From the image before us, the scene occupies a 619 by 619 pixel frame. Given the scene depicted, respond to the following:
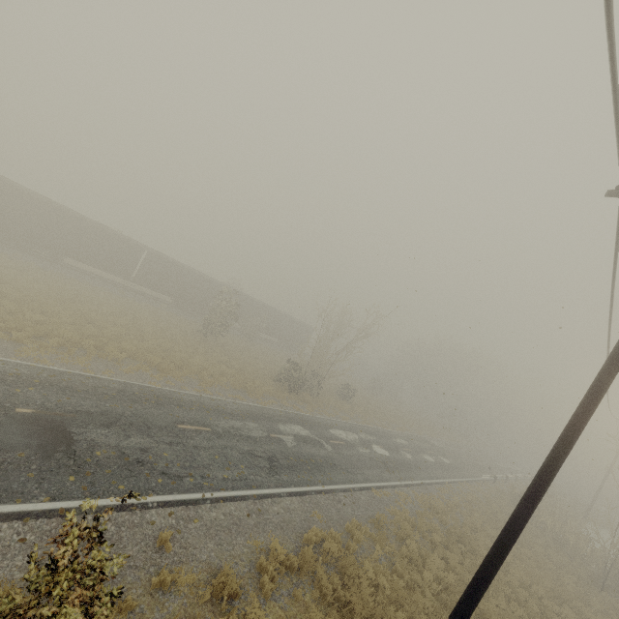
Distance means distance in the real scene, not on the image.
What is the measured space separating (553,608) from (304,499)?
1189 centimetres

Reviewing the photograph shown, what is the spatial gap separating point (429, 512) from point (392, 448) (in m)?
7.77

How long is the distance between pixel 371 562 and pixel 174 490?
730cm

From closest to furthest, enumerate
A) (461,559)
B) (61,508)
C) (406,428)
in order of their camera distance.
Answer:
(61,508) → (461,559) → (406,428)

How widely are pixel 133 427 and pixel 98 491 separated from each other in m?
3.27

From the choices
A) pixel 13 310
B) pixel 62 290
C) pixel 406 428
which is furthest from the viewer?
pixel 406 428

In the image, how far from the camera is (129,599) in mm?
5992

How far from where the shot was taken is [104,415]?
35.7ft

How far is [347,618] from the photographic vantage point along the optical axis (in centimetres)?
817

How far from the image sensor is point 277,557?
898 cm

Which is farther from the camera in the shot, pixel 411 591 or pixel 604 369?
pixel 411 591

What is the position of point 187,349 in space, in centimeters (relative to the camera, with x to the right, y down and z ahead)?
(-925, 304, 2341)

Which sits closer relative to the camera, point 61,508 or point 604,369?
point 604,369

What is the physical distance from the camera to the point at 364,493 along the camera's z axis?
607 inches

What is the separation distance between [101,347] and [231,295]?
13428 mm

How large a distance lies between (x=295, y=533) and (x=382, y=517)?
4606 millimetres

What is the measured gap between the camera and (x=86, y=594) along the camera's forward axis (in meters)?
3.79

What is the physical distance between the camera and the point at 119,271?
3012 centimetres

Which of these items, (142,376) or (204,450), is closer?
(204,450)

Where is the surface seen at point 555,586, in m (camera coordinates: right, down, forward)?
(11.82, 13.30, 14.86)

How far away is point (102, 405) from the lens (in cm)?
1136
